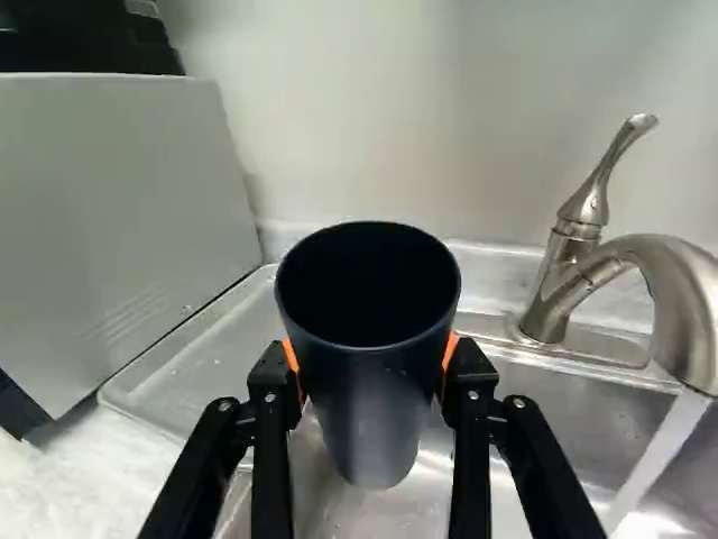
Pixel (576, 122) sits 13 in from the camera.
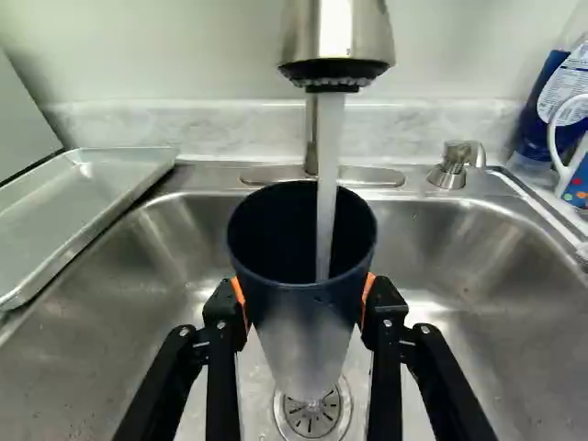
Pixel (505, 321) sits 11 in from the camera.
